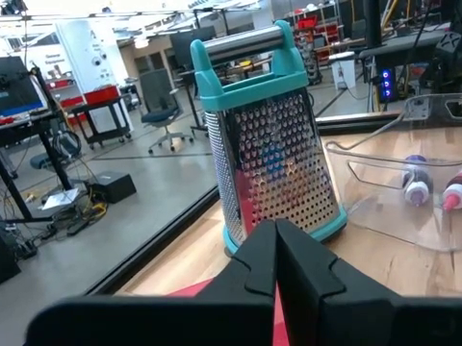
A tray lid slides in from the camera's right side. Which is hidden last: the grater at (273,174) or the small bottle at (457,193)? the grater
From the camera's viewpoint, would 'go left of the grater at (273,174)' be a good hint for finding the small bottle at (457,193)? no
